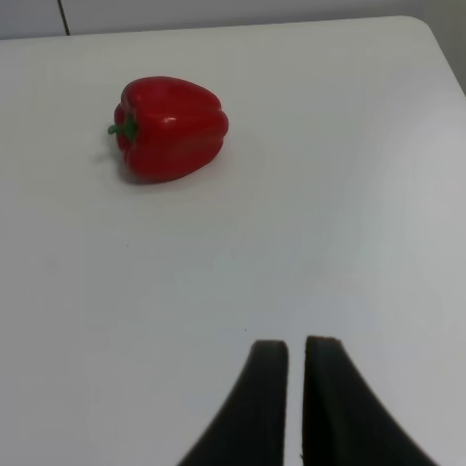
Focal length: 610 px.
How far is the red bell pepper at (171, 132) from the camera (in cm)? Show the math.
True size ≈ 9.1 cm
Edge pixels: (114, 111), (219, 150)
Size in pixels = sqrt((219 - 114)^2 + (150 - 111)^2) = 112 px
Depth = focal length * true size / size in pixels = 610 * 9.1 / 112 = 49.6 cm
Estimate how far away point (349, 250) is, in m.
0.484
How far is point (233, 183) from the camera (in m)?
0.528
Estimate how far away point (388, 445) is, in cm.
8.1
